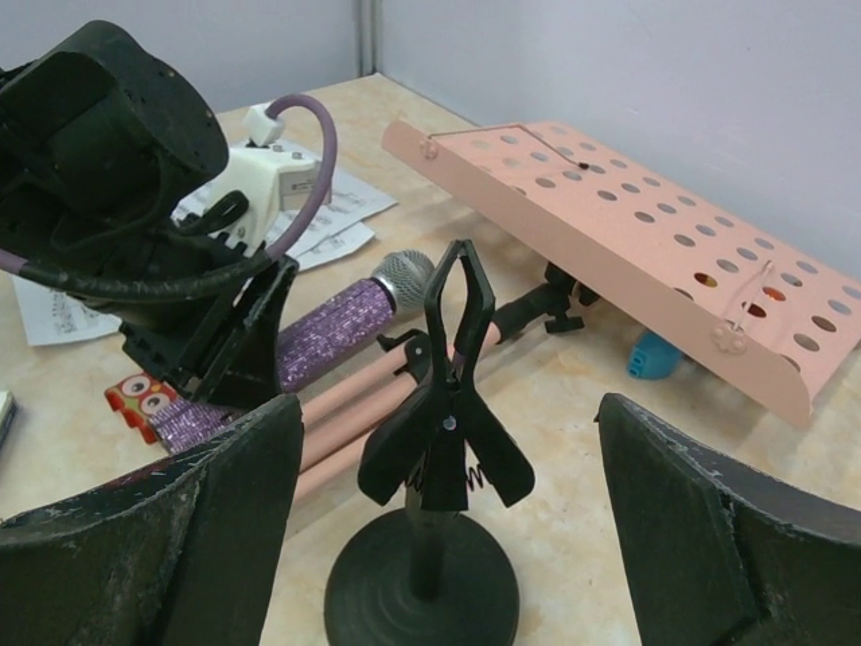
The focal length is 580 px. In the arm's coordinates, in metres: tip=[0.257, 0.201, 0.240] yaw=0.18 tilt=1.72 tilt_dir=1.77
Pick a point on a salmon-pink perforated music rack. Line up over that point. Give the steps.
Salmon-pink perforated music rack: at (774, 316)
Spot straight below the gripper: (443, 463)
Offset right in the image ≈ 0.258 m
Offset up in the image ≈ 0.242 m
Image right, in the arm's axes = (cos(yaw), sin(yaw)) = (cos(0.18), sin(0.18)) = (0.984, 0.179)
Image up, in the arm's axes = (-sin(yaw), cos(yaw)) = (-0.179, 0.984)
Move = offset right × image right + offset up × image up = 0.258 × (0.984, 0.179) + 0.242 × (-0.179, 0.984) = (0.211, 0.284) m
Goal = tip + move = (0.257, 0.201) + (0.211, 0.284) = (0.468, 0.485) m
Length of the move = √(0.211² + 0.284²) = 0.354 m
Already lined up (within 0.02 m)? 0.354 ≥ 0.02, so no
